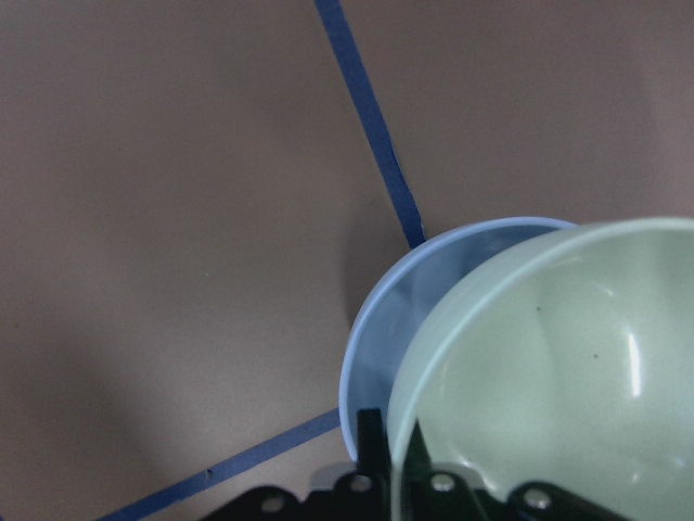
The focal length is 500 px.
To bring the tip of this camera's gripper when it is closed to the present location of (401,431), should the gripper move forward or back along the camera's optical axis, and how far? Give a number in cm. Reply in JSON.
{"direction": "back", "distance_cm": 3.0}

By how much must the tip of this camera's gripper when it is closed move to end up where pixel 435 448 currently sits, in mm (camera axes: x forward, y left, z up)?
(12, -18, -7)

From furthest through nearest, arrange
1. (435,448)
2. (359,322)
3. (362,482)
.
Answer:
(359,322), (435,448), (362,482)

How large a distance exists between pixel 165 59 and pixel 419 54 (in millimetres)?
109

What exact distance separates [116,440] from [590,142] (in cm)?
27.2

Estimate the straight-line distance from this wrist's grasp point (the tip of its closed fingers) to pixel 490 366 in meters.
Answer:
0.044

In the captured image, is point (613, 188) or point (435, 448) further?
point (613, 188)

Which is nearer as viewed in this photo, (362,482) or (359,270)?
(362,482)

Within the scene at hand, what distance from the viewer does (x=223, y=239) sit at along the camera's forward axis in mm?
231

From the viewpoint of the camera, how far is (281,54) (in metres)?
0.217

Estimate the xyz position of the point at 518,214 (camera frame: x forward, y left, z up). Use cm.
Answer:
(24.8, -8.3, 2.3)

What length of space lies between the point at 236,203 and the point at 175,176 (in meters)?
0.029

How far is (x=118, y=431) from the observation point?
245mm

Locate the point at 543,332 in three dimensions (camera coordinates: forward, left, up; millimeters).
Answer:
(172, -66, -25)

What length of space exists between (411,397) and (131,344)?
0.158m

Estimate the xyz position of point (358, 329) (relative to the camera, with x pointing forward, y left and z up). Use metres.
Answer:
(0.197, -0.004, -0.027)

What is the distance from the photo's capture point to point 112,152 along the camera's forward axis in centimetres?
21.7

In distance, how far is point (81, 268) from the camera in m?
0.226

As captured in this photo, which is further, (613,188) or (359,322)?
(613,188)

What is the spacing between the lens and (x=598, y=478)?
17.1cm

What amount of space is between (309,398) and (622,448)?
0.140m

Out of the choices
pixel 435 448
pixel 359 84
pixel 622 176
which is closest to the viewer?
pixel 435 448

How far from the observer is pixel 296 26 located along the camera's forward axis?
0.708 ft

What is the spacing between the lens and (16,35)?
0.664ft

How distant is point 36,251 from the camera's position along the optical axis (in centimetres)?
22.1

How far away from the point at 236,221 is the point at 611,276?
0.504 ft

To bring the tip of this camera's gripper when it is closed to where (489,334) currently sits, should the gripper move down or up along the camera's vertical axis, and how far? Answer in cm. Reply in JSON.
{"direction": "up", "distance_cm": 3.3}
